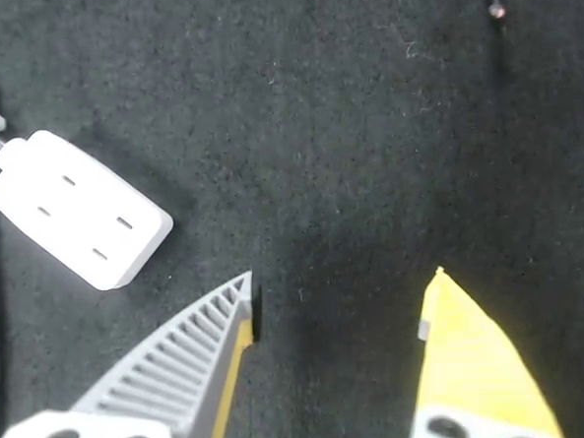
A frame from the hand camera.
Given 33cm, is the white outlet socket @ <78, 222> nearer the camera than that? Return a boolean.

true

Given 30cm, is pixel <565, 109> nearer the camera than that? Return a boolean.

true

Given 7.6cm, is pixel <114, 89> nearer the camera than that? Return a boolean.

false

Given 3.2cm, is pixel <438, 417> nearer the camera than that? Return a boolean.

false

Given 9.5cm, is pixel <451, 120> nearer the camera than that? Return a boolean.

false

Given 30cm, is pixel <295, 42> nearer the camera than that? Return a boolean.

true

